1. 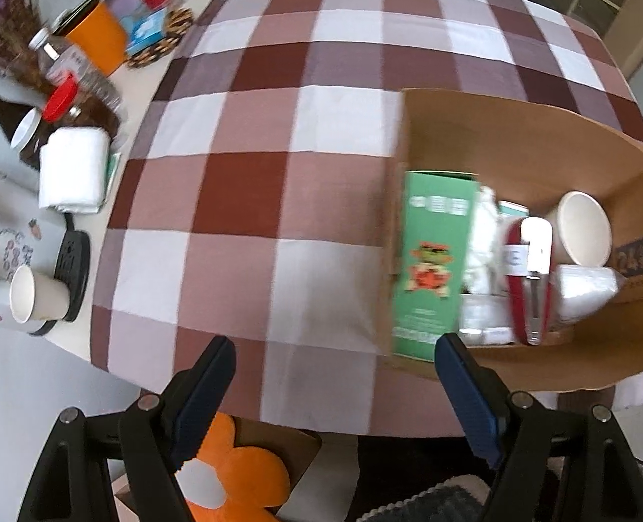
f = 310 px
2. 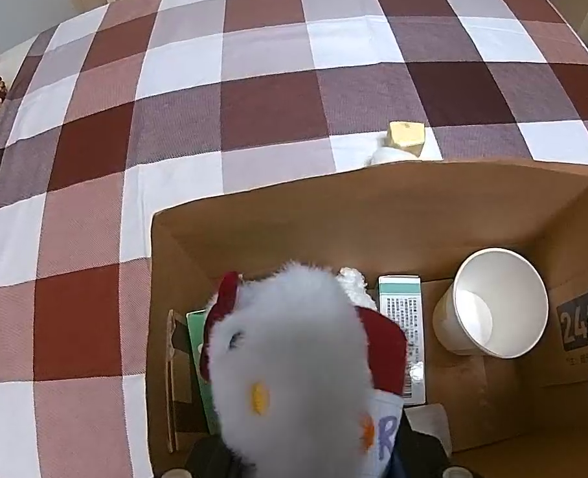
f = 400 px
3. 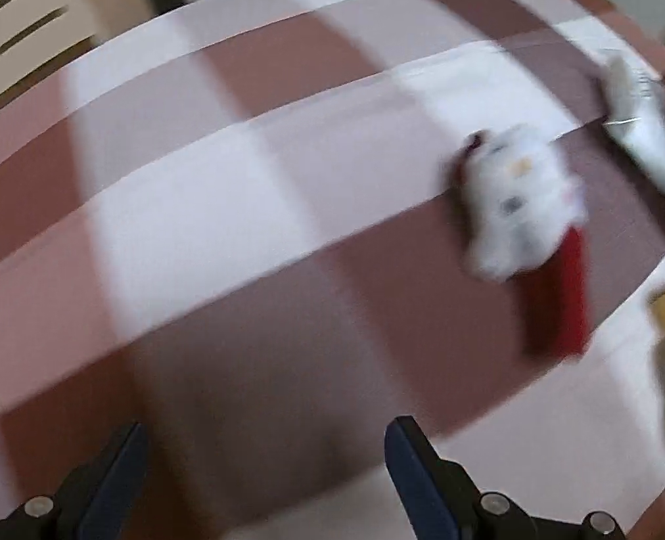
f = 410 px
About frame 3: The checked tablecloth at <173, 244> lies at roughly 200 millimeters from the camera.
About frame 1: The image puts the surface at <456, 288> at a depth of 166 millimeters.
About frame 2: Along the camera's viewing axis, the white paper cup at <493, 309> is 277 millimeters out.
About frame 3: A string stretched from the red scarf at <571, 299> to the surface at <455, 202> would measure 80 millimeters.
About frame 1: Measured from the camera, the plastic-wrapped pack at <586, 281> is 175 millimeters away.
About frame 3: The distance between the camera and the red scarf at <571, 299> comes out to 161 millimeters.
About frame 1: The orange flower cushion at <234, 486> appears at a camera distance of 512 millimeters.
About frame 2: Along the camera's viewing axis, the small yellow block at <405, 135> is 346 millimeters out.
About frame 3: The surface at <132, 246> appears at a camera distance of 200 millimeters.
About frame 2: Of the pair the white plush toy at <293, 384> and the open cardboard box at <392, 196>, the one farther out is the open cardboard box.
